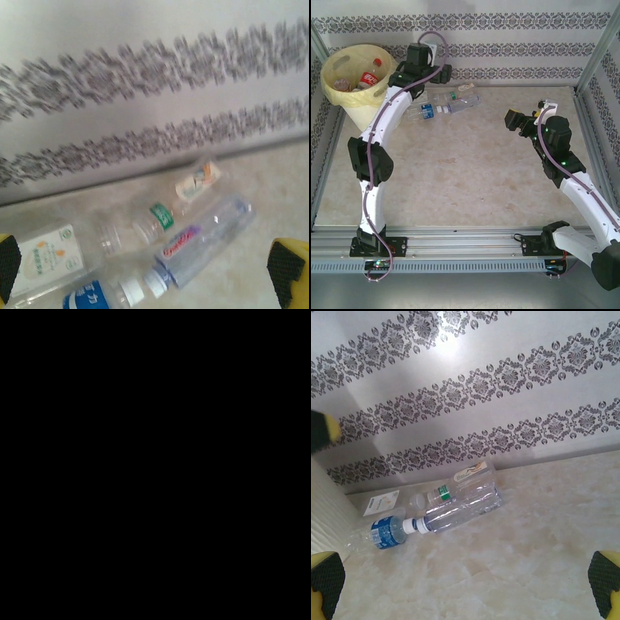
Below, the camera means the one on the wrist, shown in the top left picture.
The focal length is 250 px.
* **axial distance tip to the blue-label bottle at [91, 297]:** 4.5 inches
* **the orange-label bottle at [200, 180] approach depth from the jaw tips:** 9.8 inches
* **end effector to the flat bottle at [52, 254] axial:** 6.4 inches
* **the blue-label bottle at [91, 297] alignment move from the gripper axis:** 2.3 inches to the left; 7.7 inches down
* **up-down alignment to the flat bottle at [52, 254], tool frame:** 7.1 inches down
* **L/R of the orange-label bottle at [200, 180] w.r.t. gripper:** right
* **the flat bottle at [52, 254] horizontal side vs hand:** left
